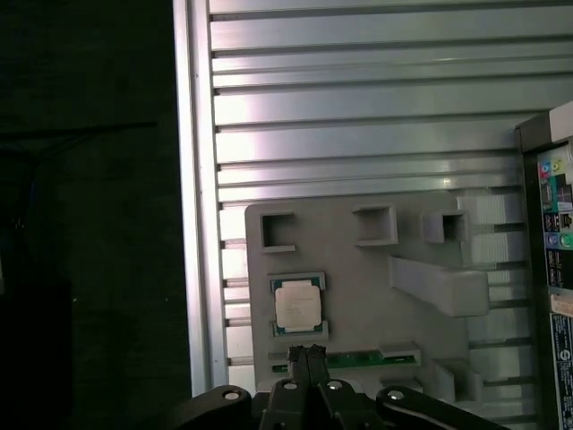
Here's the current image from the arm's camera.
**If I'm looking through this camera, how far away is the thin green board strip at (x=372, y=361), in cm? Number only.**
33.7

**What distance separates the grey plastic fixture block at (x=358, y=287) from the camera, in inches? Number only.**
14.1

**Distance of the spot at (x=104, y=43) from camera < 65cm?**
no

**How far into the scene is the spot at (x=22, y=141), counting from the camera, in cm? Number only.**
113.3

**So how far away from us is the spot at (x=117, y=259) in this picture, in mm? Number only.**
1196

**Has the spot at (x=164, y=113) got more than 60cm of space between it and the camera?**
yes

